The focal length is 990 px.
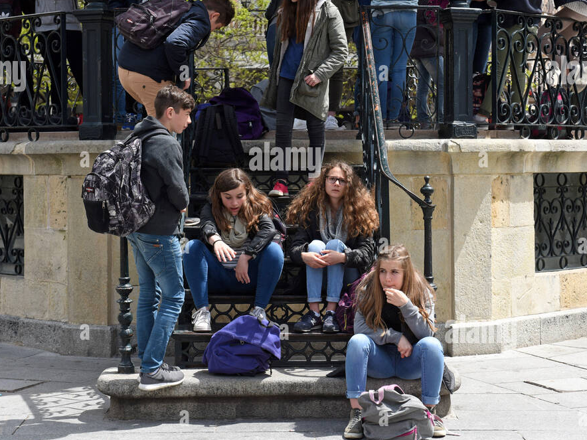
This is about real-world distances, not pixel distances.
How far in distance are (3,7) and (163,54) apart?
3140 mm

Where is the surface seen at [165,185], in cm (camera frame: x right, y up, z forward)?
(-77, 21, 595)

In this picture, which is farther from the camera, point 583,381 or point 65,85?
point 65,85

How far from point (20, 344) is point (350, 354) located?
159 inches

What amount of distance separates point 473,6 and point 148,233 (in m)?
4.85

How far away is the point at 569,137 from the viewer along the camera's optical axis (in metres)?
9.40

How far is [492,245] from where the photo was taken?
8.28 metres

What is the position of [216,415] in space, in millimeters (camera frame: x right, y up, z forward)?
(-481, -1213, 6194)

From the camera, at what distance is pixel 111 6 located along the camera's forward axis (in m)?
9.13

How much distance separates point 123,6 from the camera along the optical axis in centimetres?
903

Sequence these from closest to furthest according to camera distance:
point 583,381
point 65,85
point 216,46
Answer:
point 583,381 → point 65,85 → point 216,46

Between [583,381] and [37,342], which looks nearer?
[583,381]

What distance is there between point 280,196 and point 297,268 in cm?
81

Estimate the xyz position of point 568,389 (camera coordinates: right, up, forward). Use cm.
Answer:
(191, -118, 695)

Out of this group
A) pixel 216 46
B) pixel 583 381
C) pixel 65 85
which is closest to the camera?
pixel 583 381

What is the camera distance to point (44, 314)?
28.4ft

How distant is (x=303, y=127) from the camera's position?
946cm

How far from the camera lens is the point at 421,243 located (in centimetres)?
824

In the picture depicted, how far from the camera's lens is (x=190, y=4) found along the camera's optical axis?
7.97 metres

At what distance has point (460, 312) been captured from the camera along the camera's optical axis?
26.9 ft

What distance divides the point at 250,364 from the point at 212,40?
22.8 metres

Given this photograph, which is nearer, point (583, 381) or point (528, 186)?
point (583, 381)

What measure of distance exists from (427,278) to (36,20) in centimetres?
436
